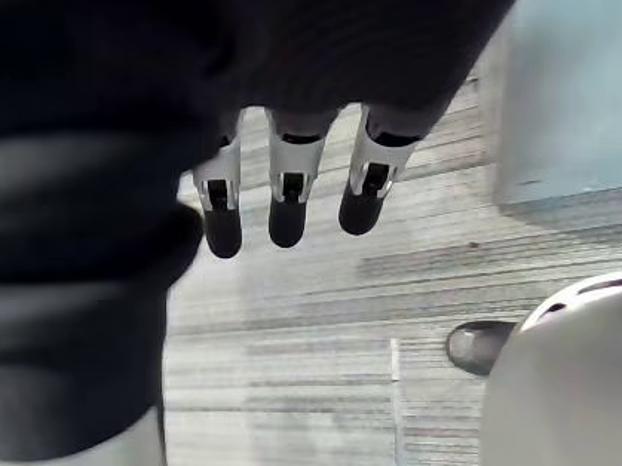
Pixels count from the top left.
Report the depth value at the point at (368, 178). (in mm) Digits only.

153

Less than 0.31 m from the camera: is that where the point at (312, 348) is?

Nope.

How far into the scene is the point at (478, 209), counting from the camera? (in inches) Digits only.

25.4

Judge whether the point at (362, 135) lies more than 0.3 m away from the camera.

Nope.

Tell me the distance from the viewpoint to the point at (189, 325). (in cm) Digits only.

76.1

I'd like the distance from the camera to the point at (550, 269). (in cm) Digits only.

59.4

